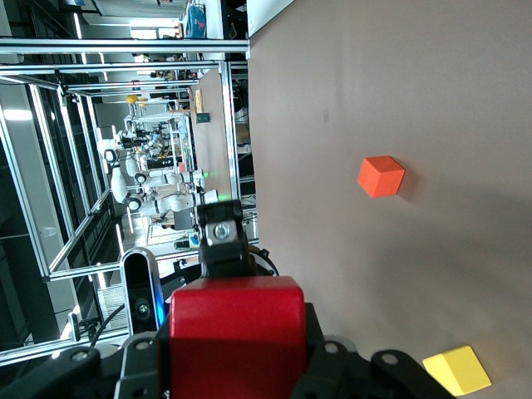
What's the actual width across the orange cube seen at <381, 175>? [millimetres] Probably around 67 mm.
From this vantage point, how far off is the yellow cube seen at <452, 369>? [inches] Close to 16.3 in.
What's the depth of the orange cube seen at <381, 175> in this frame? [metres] Somewhere near 0.501 m.
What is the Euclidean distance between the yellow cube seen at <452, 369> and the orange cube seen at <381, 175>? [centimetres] Just about 28.0 cm.
